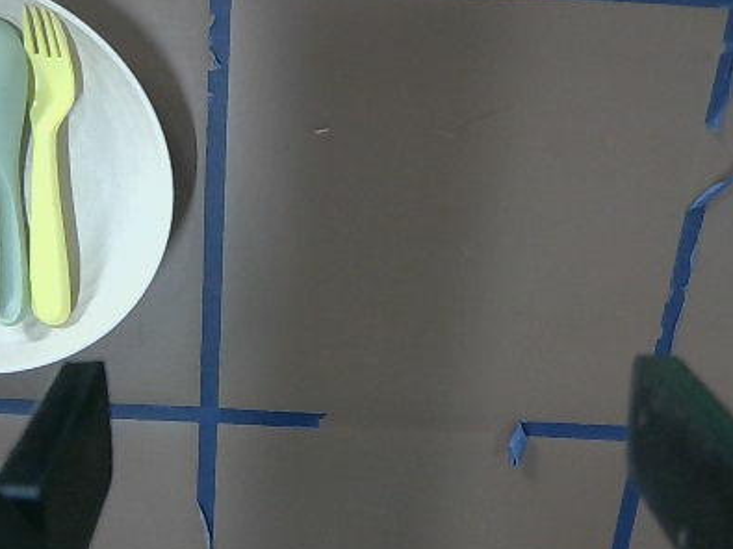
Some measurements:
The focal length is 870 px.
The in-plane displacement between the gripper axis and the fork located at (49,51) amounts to 13.5cm left and 4.2cm up.
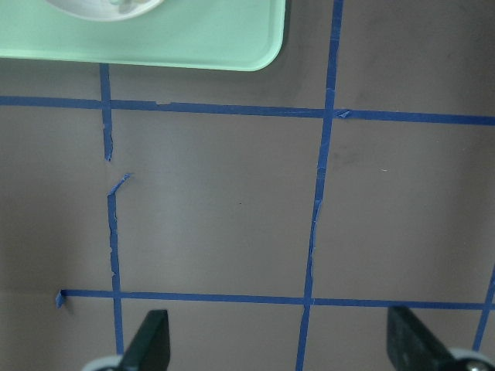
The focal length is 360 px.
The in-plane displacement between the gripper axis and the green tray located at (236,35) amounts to 2.7cm left and 19.2cm up.
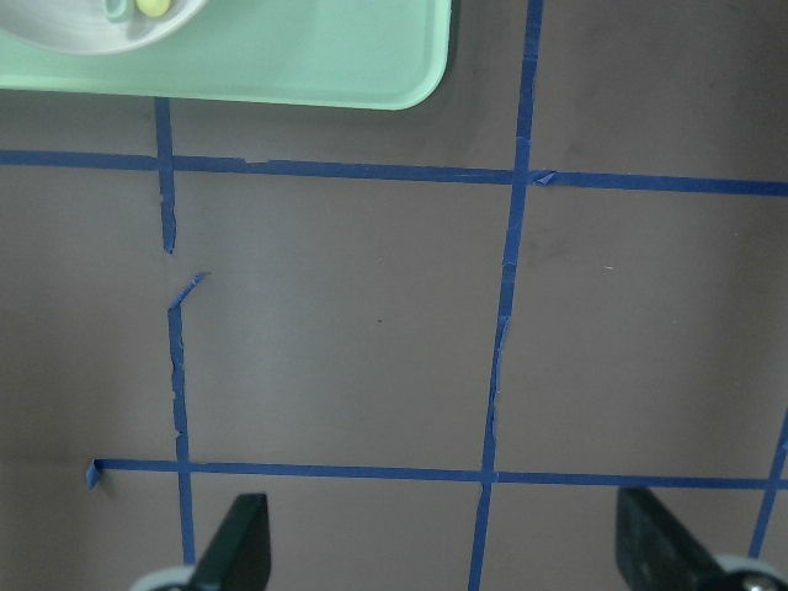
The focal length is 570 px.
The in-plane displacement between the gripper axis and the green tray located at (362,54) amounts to 3.6cm left and 19.3cm up.
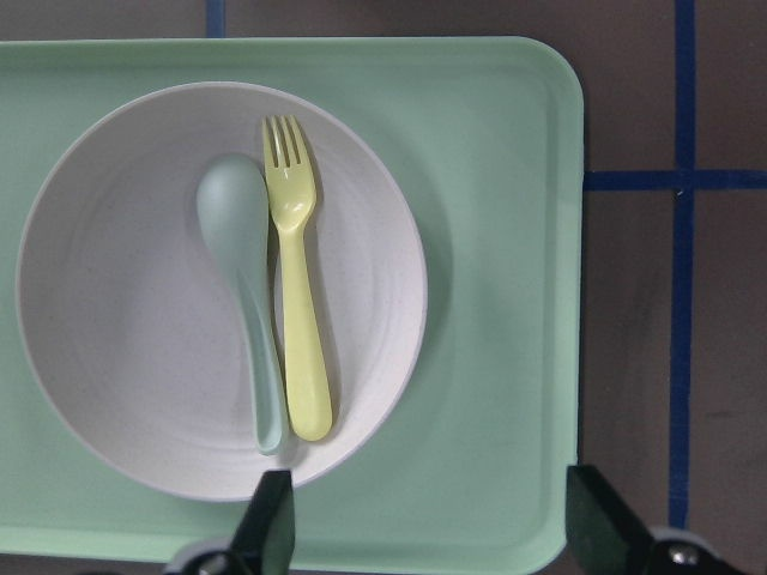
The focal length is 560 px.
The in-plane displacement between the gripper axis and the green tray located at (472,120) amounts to 3.1cm right and 13.0cm up.
